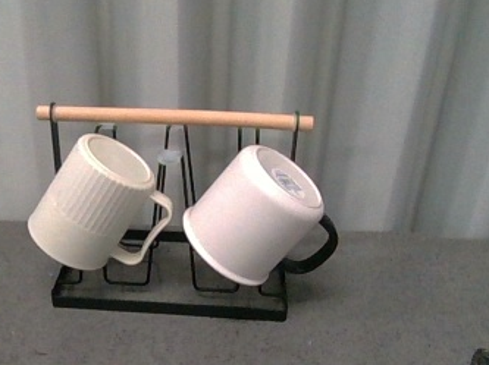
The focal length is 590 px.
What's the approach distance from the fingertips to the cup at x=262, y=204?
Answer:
About 33.6 cm, forward only.
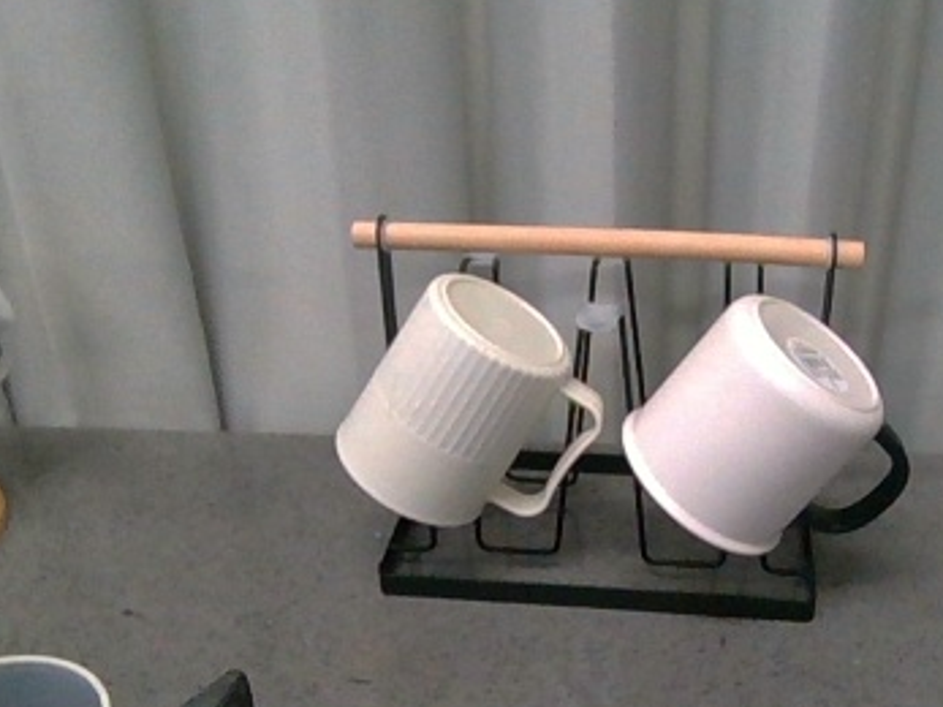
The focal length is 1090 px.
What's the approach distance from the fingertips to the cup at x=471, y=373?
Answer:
About 35.8 cm, forward only.
